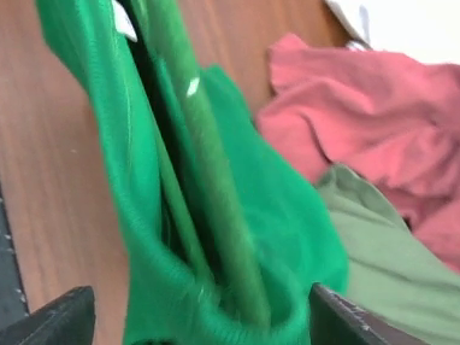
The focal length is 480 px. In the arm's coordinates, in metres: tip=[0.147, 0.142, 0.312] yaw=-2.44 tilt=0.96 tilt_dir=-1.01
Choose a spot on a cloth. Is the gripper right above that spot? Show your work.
Cloth: at (413, 5)
Going straight down, the gripper lands at: (200, 296)
Offset right in the image ≈ 0.260 m
Offset up in the image ≈ 0.266 m
Image right, in the arm's axes = (cos(yaw), sin(yaw)) = (cos(-2.44), sin(-2.44)) = (-0.764, -0.645)
Image up, in the arm's axes = (-sin(yaw), cos(yaw)) = (0.645, -0.764)
Move = offset right * image right + offset up * image up = 0.260 * (-0.764, -0.645) + 0.266 * (0.645, -0.764) = (-0.027, -0.371) m
New position = tip + move = (0.147, 0.142) + (-0.027, -0.371) = (0.120, -0.229) m
Length of the move = sqrt((-0.027)^2 + (-0.371)^2) = 0.372 m
Lined up (within 0.02 m)? 0.372 >= 0.02, so no
